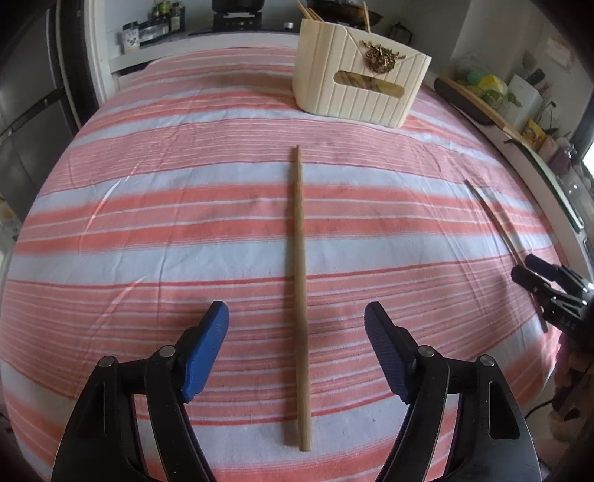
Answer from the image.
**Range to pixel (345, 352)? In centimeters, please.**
Estimated at 11.7 cm.

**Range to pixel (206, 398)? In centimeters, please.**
Estimated at 9.2 cm.

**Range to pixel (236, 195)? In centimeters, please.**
Estimated at 16.6 cm.

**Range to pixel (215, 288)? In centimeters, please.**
Estimated at 12.7 cm.

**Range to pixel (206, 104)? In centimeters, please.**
Estimated at 24.0 cm.

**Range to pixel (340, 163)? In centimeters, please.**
Estimated at 20.5 cm.

